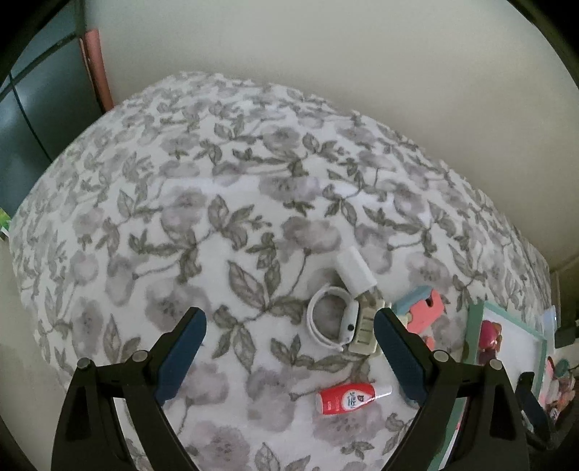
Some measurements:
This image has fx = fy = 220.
Question: I'd like the distance from the camera to the spot at pixel x=442, y=328.
1) 211 millimeters 2) 104 millimeters
Answer: 1) 211 millimeters

Question: In terms of distance from the camera, does the spot at pixel x=135, y=228 exceed the spot at pixel x=145, y=150?
1) No 2) Yes
Answer: 1) No

Question: What distance is the spot at pixel x=104, y=296 from the camera at?
1) 113 millimeters 2) 316 millimeters 3) 189 millimeters
Answer: 3) 189 millimeters

Question: Quick one: depth of the spot at pixel x=273, y=245?
1) 239 millimeters 2) 130 millimeters
Answer: 1) 239 millimeters

Question: Length of the straight line joining the spot at pixel x=104, y=296 and the spot at pixel x=246, y=217?
1) 687 millimeters 2) 300 millimeters 3) 454 millimeters 4) 198 millimeters
Answer: 4) 198 millimeters

